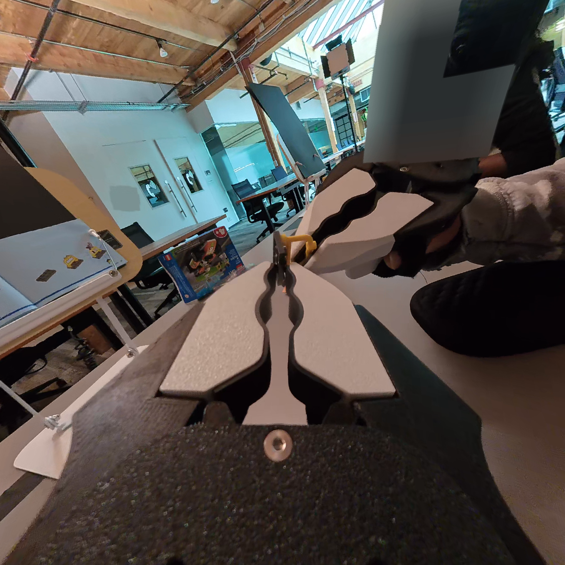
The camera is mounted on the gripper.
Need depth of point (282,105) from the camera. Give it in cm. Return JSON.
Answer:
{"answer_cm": 112.6}
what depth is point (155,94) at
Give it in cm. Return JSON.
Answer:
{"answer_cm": 484.3}
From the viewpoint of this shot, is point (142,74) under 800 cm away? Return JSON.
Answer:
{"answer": true}
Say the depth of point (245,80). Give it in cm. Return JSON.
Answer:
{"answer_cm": 477.9}
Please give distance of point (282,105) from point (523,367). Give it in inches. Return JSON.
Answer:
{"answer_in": 51.7}
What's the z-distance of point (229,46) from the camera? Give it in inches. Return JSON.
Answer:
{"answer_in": 170.2}
